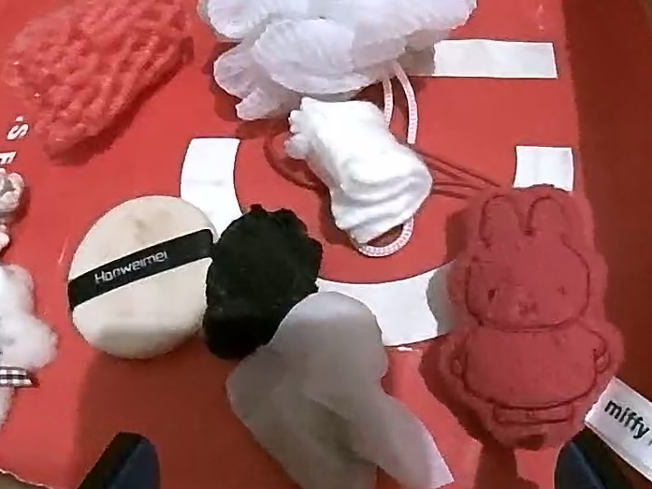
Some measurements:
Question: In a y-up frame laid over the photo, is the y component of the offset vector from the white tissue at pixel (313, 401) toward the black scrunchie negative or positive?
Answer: positive

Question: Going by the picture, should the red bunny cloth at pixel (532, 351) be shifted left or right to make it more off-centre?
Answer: right

